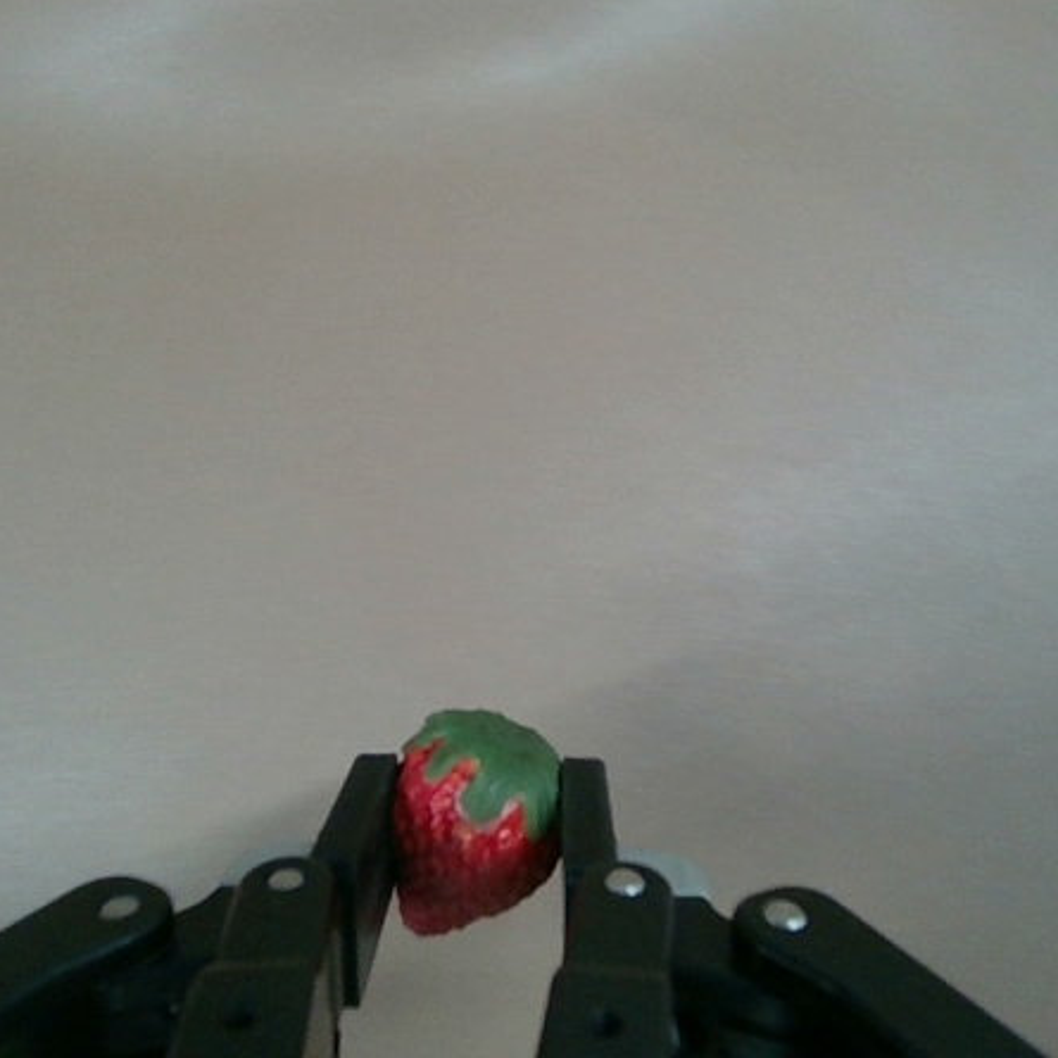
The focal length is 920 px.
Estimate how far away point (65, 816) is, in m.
0.224
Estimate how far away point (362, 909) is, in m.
0.130
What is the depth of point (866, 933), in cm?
10.7
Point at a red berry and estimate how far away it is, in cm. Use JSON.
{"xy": [467, 838], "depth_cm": 13.7}
